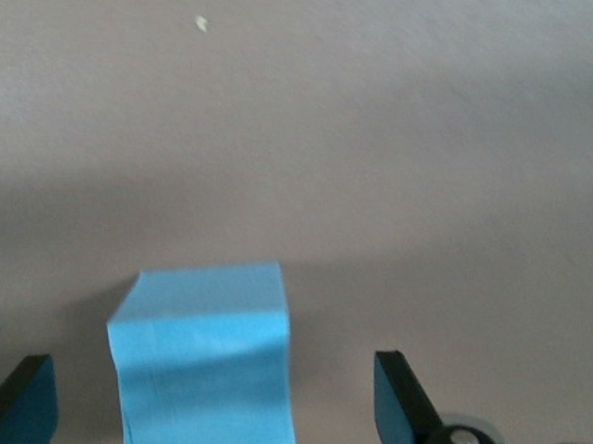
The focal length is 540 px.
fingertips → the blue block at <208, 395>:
1 centimetre
